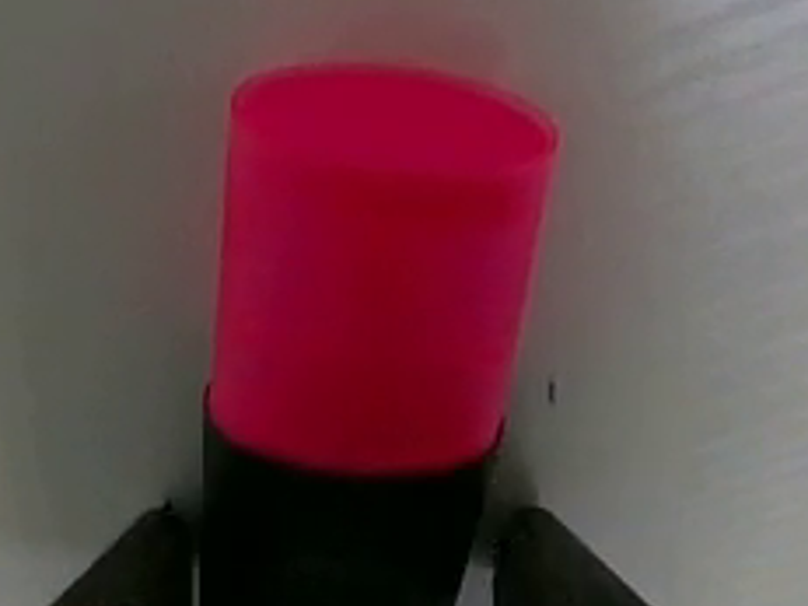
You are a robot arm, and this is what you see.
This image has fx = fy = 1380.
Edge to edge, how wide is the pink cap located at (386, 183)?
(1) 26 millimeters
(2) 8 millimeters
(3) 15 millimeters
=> 1
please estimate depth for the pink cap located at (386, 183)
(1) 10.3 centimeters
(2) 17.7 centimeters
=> 1
